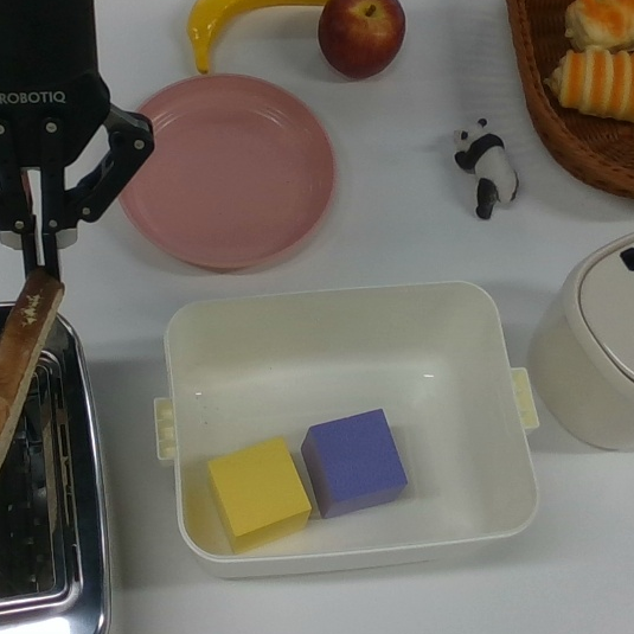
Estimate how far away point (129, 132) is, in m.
0.54
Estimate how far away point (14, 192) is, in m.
0.54
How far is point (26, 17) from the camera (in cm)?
46.8
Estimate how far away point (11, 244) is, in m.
0.56
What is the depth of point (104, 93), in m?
0.52
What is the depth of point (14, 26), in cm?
47.0
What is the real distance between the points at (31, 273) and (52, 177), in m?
0.06
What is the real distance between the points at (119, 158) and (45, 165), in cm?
3.7
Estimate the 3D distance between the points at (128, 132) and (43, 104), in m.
0.05
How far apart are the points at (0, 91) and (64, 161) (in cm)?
5.7
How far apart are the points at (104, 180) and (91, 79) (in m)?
0.05
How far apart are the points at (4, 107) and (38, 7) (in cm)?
6.6
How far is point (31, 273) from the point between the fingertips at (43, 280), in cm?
1.7
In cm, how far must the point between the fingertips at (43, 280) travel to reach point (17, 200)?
5.9
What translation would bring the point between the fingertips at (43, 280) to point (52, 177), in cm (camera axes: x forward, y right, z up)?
-5.4, 1.4, 5.2
